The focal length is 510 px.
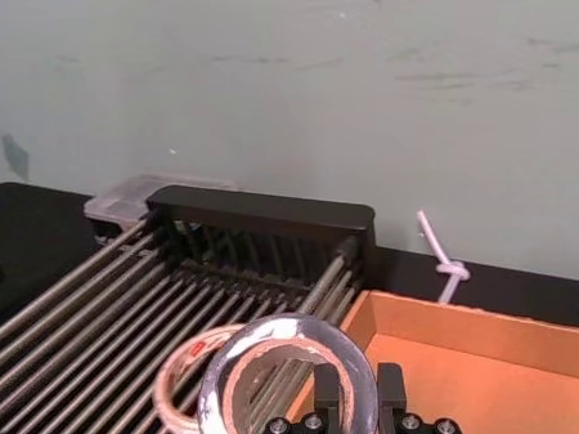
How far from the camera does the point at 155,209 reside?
45.4 cm

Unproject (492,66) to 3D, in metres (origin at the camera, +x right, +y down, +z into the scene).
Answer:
(0.142, -0.106, 0.343)

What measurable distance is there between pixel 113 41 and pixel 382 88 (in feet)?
0.990

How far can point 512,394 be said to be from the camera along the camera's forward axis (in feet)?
0.997

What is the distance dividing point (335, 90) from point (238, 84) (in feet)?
0.334

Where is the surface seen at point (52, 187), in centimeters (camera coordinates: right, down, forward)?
(-34.5, -4.3, 77.7)

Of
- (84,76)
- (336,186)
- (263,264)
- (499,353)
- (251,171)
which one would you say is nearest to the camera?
(499,353)

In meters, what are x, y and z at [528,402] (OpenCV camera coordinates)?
(0.147, 0.115, 0.297)

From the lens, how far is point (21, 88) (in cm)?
68.4

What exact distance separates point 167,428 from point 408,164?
26.8 cm

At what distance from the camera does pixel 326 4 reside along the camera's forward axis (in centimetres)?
39.0

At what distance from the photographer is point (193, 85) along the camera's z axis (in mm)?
511

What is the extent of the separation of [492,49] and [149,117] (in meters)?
0.375

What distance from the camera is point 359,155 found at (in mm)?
443

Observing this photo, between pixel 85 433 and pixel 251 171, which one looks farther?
pixel 251 171

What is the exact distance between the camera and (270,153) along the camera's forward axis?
50.1cm

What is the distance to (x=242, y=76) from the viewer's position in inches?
18.55

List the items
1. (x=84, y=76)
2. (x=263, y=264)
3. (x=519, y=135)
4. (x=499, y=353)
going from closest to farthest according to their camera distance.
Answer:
(x=499, y=353) < (x=519, y=135) < (x=263, y=264) < (x=84, y=76)

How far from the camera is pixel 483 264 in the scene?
41.9 centimetres

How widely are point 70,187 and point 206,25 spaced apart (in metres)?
0.391

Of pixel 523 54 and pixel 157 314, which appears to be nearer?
pixel 523 54

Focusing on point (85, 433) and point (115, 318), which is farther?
point (115, 318)

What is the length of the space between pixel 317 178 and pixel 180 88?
16.8cm
